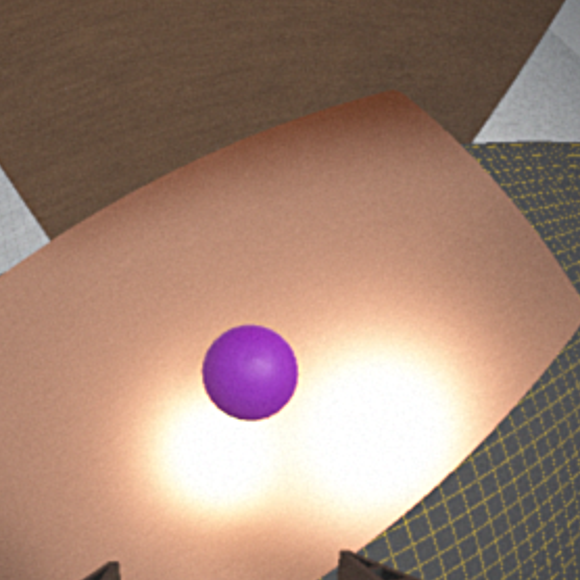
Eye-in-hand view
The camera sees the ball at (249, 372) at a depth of 20 cm.
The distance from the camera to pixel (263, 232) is 31 cm.
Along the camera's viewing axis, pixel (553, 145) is 48 cm out.
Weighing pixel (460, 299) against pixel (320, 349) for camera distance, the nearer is pixel (320, 349).
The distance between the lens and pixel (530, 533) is 25 cm.
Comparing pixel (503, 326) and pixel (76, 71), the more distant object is pixel (76, 71).
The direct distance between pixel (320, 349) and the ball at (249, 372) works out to 8 cm.
